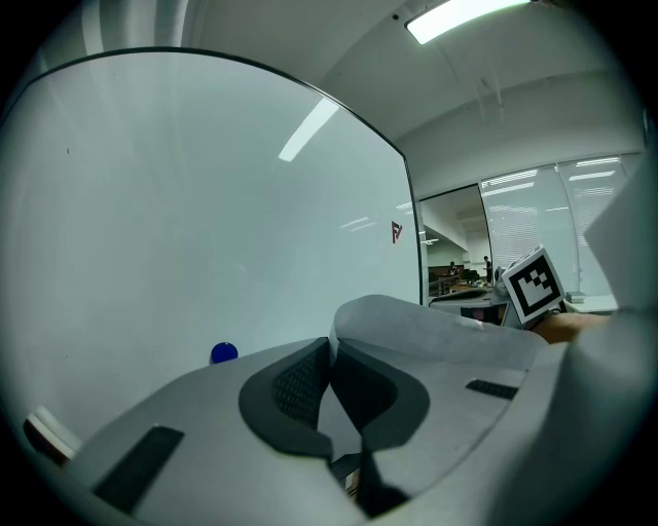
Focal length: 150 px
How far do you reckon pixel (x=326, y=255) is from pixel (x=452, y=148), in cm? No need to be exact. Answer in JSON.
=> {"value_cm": 281}
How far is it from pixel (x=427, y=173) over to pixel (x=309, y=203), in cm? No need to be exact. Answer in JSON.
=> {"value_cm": 269}
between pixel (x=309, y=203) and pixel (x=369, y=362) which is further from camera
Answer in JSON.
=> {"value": "pixel (x=309, y=203)"}
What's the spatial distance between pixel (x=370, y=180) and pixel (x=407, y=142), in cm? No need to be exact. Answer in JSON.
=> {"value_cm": 286}
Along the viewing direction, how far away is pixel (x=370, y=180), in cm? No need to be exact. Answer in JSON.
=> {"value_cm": 33}
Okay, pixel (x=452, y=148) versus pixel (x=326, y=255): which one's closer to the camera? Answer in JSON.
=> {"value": "pixel (x=326, y=255)"}
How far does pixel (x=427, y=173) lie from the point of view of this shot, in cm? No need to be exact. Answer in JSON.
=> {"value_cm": 198}
